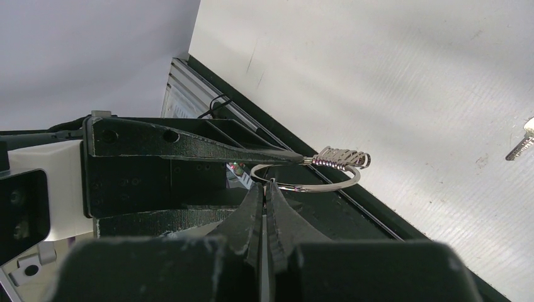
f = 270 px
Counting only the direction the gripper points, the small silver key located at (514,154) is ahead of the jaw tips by 4 in.
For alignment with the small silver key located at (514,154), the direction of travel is right.
